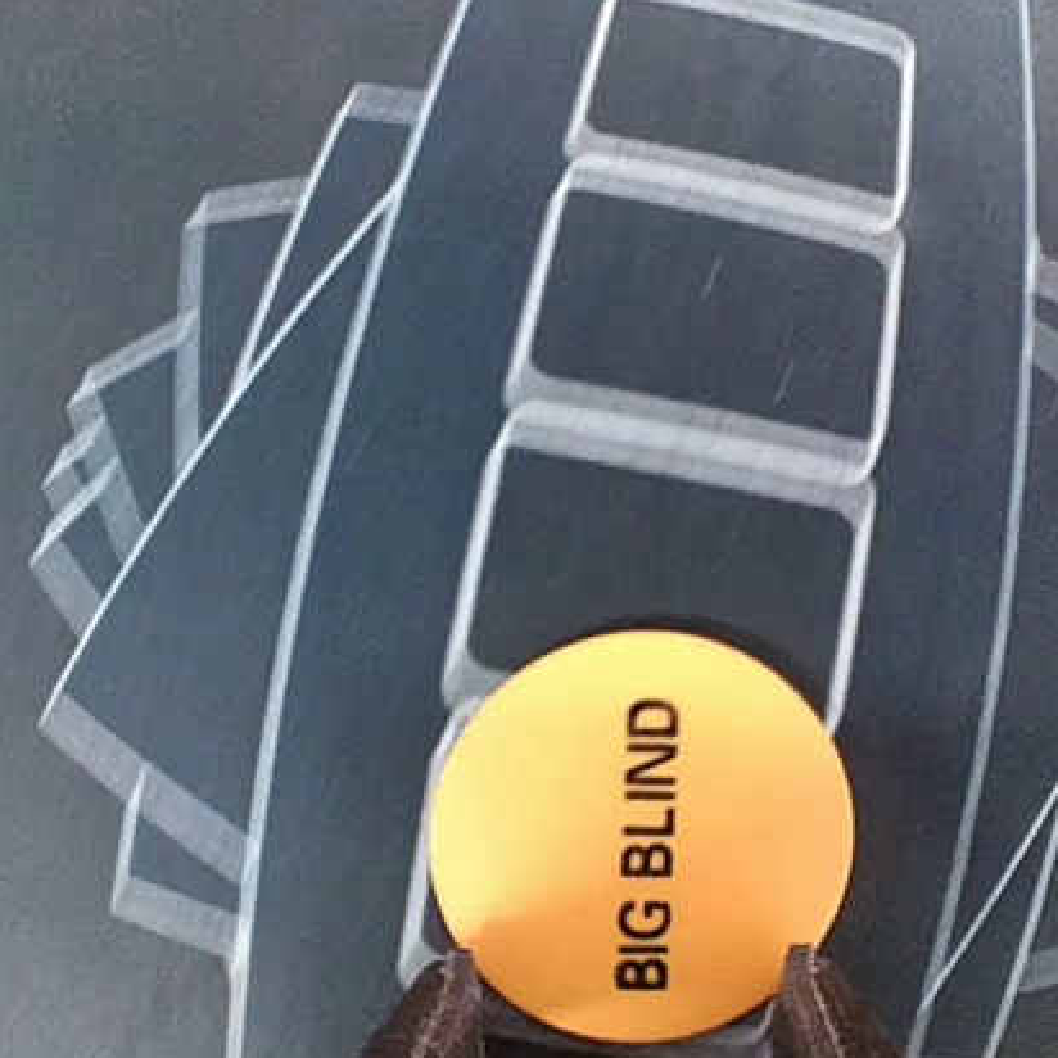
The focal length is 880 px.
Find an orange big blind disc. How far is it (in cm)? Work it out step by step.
Location: (640, 835)
Endpoints: (430, 837), (851, 837)
Size in the image = 851 - 430 = 421 px
True size ≈ 4.7 cm
Depth = focal length * true size / size in the image = 880 * 4.7 / 421 = 9.8 cm
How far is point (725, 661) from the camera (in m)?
0.096
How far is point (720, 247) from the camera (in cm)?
10.8
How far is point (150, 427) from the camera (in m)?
0.100
